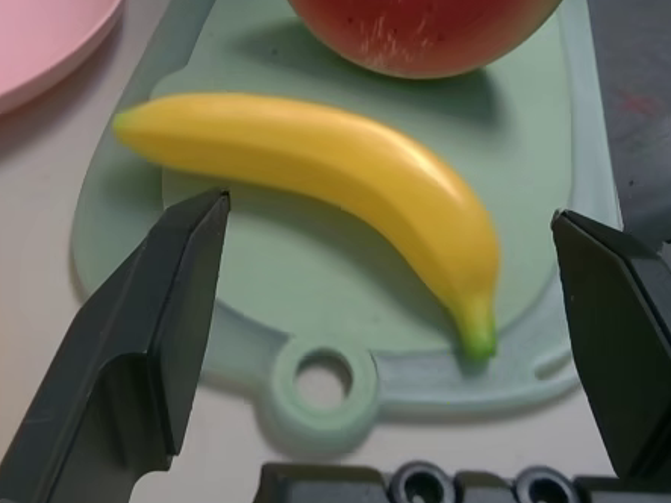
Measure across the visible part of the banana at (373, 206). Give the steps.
Real size ≈ 14.1 cm
Edge pixels: (188, 94), (497, 281)
Apparent size = √((497 − 188)² + (281 − 94)²) = 361 px
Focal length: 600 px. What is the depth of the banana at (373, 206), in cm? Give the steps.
Distance = focal length × real size ÷ apparent size = 600 × 14.1 ÷ 361 = 23.4 cm
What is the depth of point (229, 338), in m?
0.219
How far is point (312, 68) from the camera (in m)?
0.297
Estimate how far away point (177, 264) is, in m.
0.095
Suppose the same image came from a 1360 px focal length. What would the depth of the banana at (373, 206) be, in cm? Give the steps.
Distance = focal length × real size ÷ apparent size = 1360 × 14.1 ÷ 361 = 53.1 cm
